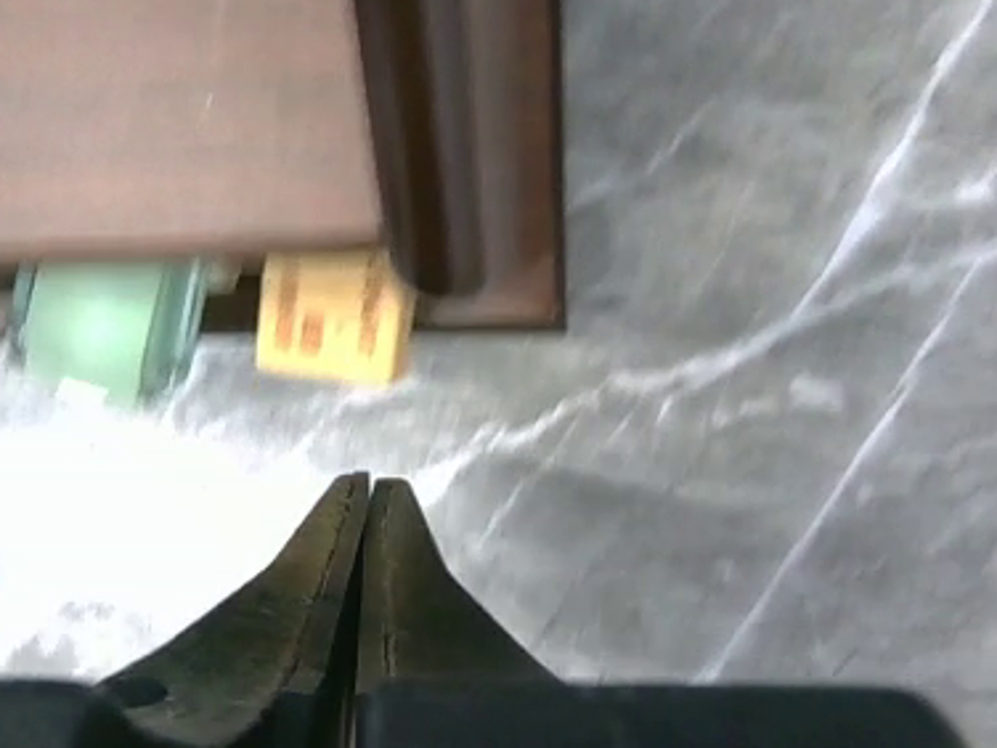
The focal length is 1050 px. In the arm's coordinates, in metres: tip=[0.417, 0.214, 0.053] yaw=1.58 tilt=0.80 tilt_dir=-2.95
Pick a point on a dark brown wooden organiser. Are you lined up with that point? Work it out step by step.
Dark brown wooden organiser: at (224, 6)
Where the gripper would land if lowered straight down: (419, 457)
Offset right in the picture ≈ -0.001 m
Offset up in the picture ≈ 0.057 m
Picture right, in the arm's axes = (cos(yaw), sin(yaw)) = (cos(1.58), sin(1.58)) = (-0.009, 1.000)
Picture up, in the arm's axes = (-sin(yaw), cos(yaw)) = (-1.000, -0.009)
Move = offset right × picture right + offset up × picture up = -0.001 × (-0.009, 1.000) + 0.057 × (-1.000, -0.009) = (-0.057, -0.002) m
Goal = tip + move = (0.417, 0.214) + (-0.057, -0.002) = (0.360, 0.212) m
Length of the move = √((-0.057)² + (-0.002)²) = 0.057 m
Lined up (within 0.02 m)? 0.057 ≥ 0.02, so no
